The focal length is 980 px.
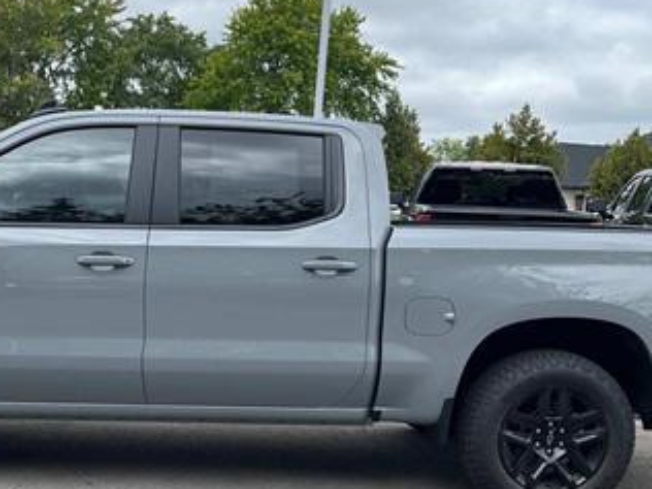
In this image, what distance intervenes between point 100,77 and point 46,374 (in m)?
45.9

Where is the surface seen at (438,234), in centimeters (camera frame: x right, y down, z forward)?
(55, -5, 500)

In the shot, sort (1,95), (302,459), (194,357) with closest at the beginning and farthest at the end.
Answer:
(194,357)
(302,459)
(1,95)

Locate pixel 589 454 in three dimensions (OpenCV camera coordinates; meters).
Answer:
(1.32, 1.07, 5.06)

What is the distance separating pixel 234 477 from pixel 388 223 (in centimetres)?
164

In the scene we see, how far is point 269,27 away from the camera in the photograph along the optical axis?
163ft

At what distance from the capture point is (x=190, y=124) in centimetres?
502

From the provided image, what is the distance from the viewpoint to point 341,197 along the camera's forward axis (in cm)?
502

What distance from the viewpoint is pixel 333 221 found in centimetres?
495

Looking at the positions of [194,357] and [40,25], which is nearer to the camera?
[194,357]

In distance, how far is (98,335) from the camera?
4719 mm

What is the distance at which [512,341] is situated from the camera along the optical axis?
516cm

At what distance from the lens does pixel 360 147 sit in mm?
5170

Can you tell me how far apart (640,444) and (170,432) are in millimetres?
3196

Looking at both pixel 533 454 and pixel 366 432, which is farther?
pixel 366 432

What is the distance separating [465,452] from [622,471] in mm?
789

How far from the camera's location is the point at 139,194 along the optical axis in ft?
15.9

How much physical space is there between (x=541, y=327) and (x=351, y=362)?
3.31 feet

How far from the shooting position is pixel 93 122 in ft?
16.0

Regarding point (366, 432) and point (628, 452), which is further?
point (366, 432)

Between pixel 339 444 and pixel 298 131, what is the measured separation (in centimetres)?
222

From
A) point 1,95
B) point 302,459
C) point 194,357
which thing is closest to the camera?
point 194,357

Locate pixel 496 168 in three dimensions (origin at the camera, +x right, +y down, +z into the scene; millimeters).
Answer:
(2107, -936, 12798)
